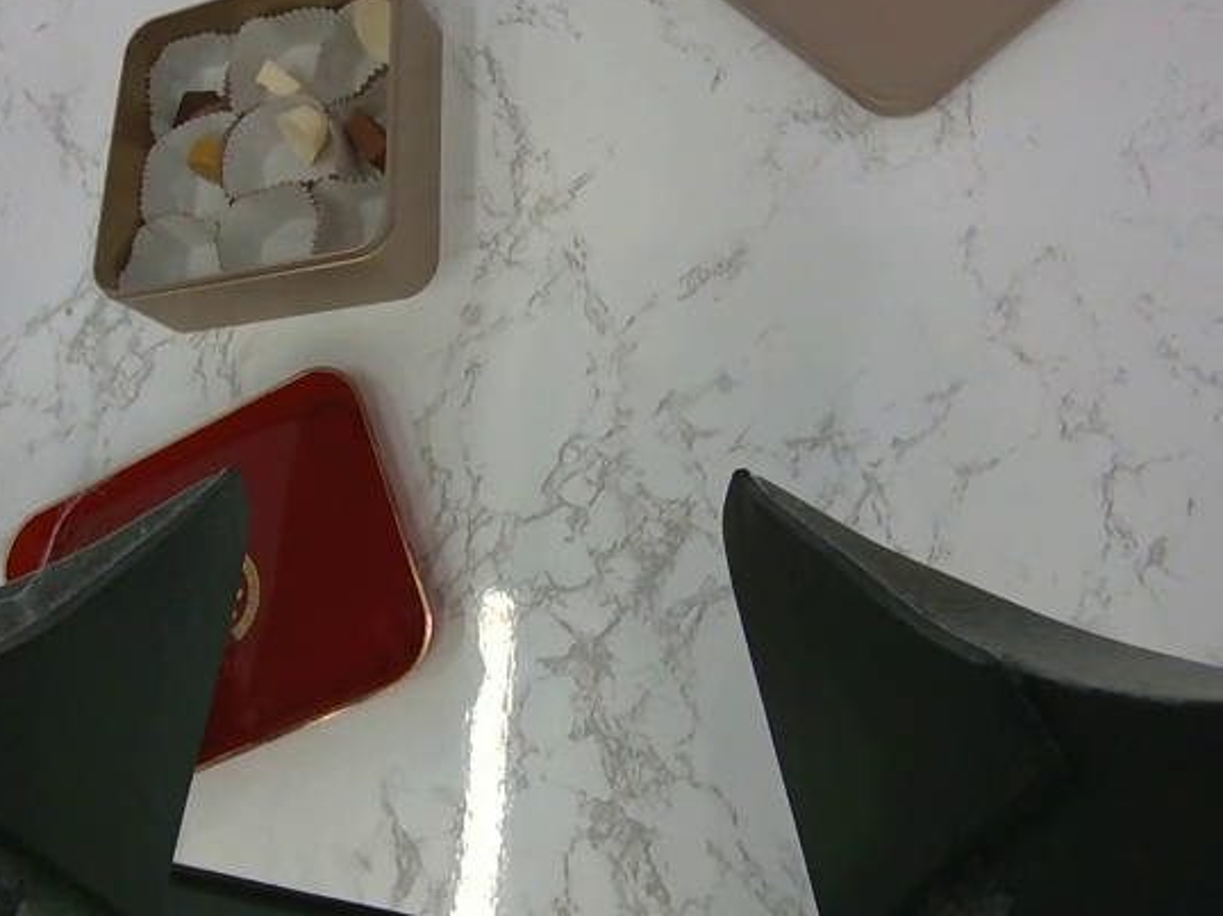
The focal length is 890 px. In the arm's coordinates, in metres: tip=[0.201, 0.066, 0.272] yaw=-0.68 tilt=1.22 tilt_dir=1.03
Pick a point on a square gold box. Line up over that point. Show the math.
Square gold box: at (417, 144)
Where the gripper would land: (704, 605)
Error right in the picture ≈ -0.124 m
Error up in the picture ≈ 0.236 m
Picture right, in the arm's axes = (cos(yaw), sin(yaw)) = (cos(-0.68), sin(-0.68)) = (0.778, -0.629)
Picture up, in the arm's axes = (-sin(yaw), cos(yaw)) = (0.629, 0.778)
Move = error right × picture right + error up × picture up = -0.124 × (0.778, -0.629) + 0.236 × (0.629, 0.778) = (0.052, 0.262) m
New position = tip + move = (0.201, 0.066) + (0.052, 0.262) = (0.253, 0.328) m
Distance to move = √(0.052² + 0.262²) = 0.267 m
Lined up already (within 0.02 m)? 0.267 ≥ 0.02, so no
